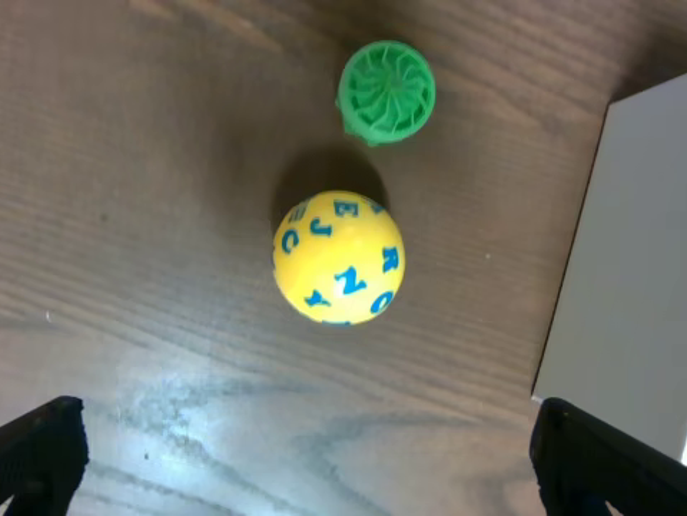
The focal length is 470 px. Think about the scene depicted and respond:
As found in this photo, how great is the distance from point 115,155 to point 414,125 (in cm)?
16.3

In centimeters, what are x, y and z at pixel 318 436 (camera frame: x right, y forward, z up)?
(-1.5, 26.8, -10.3)

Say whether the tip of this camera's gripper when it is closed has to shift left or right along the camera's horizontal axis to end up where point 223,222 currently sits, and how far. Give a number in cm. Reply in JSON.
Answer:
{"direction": "left", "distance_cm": 5.8}

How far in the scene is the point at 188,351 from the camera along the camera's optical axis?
0.25 m

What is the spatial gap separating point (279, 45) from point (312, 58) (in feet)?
0.07

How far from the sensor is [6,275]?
9.23 inches

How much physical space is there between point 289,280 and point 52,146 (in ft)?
0.50

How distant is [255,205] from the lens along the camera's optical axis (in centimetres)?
25.9

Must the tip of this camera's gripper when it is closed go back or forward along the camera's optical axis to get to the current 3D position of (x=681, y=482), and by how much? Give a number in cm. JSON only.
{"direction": "back", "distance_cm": 2.9}

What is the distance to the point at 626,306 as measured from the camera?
240 mm

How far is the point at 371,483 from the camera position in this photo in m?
0.28

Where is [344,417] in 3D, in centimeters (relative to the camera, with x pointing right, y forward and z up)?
(0.0, 27.1, -9.3)

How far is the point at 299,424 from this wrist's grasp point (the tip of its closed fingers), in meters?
0.18

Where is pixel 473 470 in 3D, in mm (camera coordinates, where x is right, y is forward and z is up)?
(77, 286, -128)

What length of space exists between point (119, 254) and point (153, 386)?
76 mm

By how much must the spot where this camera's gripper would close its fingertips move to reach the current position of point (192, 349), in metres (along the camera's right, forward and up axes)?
(-0.076, 0.159, -0.017)

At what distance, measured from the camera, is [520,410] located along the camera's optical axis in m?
0.29

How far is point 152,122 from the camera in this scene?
0.811ft

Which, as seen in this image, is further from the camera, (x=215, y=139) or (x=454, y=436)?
(x=454, y=436)

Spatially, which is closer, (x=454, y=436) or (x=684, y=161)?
(x=684, y=161)

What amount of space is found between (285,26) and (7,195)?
0.18 meters

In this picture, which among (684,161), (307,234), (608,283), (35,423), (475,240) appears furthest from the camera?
(475,240)

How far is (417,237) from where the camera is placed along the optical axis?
0.28m

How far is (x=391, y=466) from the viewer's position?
277 millimetres

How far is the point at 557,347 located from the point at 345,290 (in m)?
0.15

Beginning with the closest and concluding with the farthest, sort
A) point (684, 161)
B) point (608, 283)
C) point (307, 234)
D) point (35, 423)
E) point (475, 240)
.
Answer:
1. point (35, 423)
2. point (307, 234)
3. point (684, 161)
4. point (608, 283)
5. point (475, 240)
